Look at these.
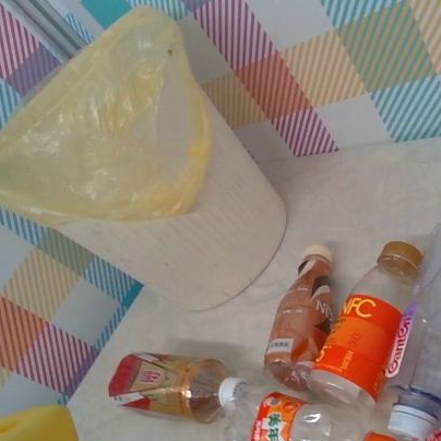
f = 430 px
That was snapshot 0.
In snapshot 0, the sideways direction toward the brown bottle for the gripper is right.
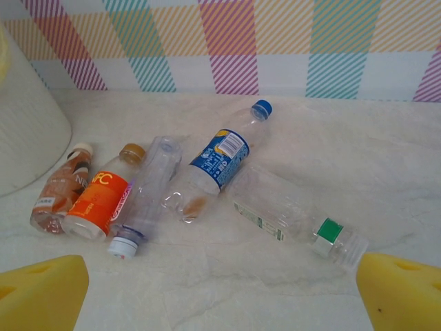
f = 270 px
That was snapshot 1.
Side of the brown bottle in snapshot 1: left.
